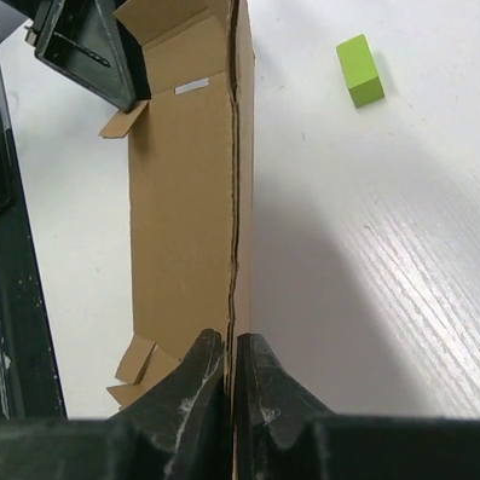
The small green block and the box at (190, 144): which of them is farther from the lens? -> small green block
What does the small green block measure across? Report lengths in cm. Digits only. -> 2.4
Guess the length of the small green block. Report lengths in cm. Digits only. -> 5.5
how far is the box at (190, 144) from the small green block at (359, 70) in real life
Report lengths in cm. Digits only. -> 17.3
